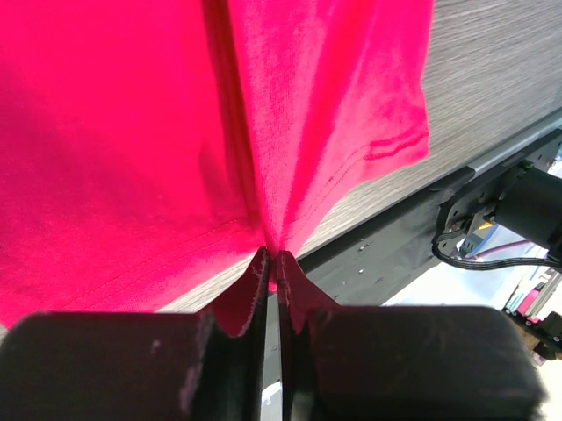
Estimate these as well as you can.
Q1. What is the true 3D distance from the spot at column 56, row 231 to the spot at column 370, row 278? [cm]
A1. About 22.9cm, straight-line.

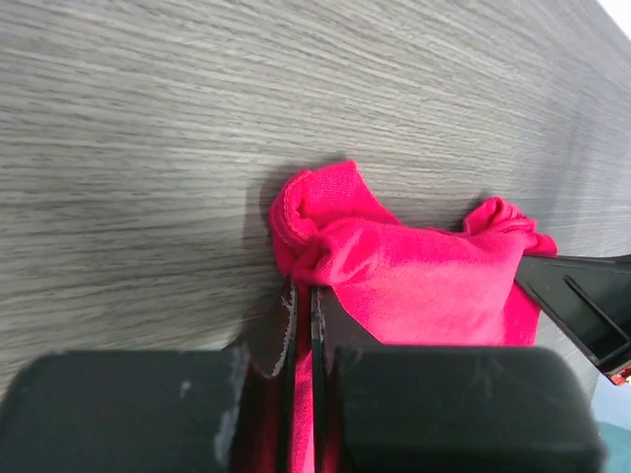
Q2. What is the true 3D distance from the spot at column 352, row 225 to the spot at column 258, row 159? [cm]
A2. About 4.1cm, straight-line.

